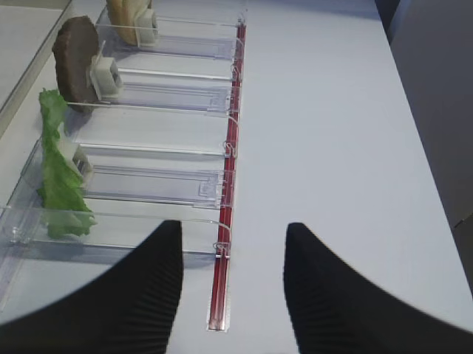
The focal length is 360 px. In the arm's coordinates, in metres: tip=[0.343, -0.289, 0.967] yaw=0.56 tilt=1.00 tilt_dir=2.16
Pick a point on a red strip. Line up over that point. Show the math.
Red strip: at (225, 222)
Going straight down, the gripper lands at: (243, 338)
Offset right in the picture ~ -0.015 m
Offset up in the picture ~ 0.093 m
Picture right, in the arm's axes = (cos(yaw), sin(yaw)) = (cos(0.56), sin(0.56)) = (0.847, 0.531)
Picture up, in the arm's axes = (-sin(yaw), cos(yaw)) = (-0.531, 0.847)
Move = offset right * picture right + offset up * picture up = -0.015 * (0.847, 0.531) + 0.093 * (-0.531, 0.847) = (-0.062, 0.071) m
Target = tip + move = (0.343, -0.289) + (-0.062, 0.071) = (0.281, -0.218) m
Length of the move = sqrt((-0.062)**2 + 0.071**2) = 0.094 m
Lined up already (within 0.02 m)? 0.094 >= 0.02, so no
